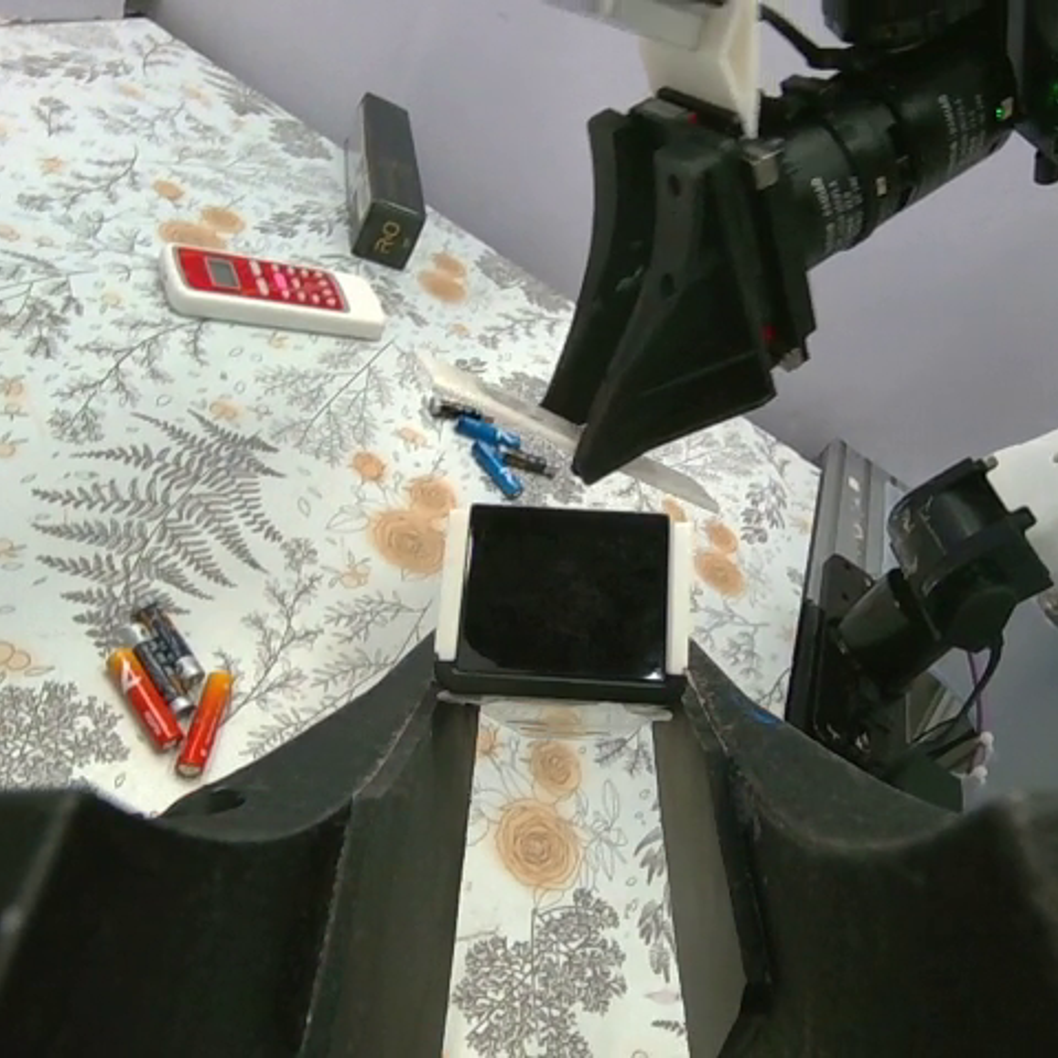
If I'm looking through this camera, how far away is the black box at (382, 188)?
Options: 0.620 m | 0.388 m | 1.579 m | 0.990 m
0.620 m
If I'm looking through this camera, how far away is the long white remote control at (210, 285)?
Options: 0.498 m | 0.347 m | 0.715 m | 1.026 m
0.498 m
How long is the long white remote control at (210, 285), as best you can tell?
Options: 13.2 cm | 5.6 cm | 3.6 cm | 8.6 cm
13.2 cm
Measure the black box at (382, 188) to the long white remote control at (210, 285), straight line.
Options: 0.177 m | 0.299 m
0.177 m
